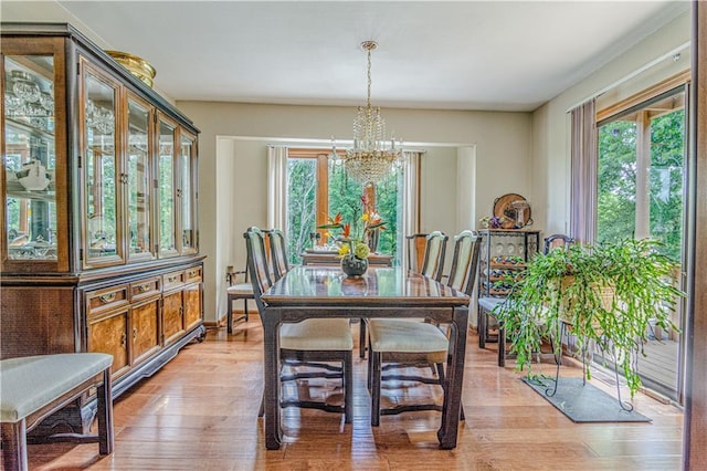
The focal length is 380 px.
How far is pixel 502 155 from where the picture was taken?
4.50m

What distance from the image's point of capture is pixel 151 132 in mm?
2965

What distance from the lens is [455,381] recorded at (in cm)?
198

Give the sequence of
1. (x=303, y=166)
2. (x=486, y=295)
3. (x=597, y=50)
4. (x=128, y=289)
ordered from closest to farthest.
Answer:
(x=128, y=289) < (x=597, y=50) < (x=486, y=295) < (x=303, y=166)

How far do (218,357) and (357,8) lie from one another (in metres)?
3.03

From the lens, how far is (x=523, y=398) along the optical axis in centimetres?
263

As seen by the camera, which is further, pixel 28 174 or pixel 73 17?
pixel 73 17

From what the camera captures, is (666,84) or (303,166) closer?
(666,84)

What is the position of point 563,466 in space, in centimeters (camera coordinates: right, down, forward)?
(105, 115, 187)

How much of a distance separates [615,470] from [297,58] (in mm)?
3414

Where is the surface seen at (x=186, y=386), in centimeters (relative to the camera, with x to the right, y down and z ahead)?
(-124, 112, 278)

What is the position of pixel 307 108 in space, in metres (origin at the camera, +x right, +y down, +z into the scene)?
(-0.53, -1.46, 4.34)

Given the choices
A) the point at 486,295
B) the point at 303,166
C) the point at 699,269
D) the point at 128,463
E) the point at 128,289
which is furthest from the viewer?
the point at 303,166

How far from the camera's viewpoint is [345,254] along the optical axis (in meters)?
2.89

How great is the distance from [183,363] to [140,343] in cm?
66

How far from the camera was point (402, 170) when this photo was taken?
5.32 metres

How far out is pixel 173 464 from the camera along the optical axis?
6.11 ft

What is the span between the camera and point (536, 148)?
14.4ft

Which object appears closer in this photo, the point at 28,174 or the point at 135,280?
the point at 28,174

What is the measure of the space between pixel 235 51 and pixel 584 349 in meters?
3.28

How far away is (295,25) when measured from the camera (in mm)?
2652

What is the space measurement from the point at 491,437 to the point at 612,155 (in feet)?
8.59

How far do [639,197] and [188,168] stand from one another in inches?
159
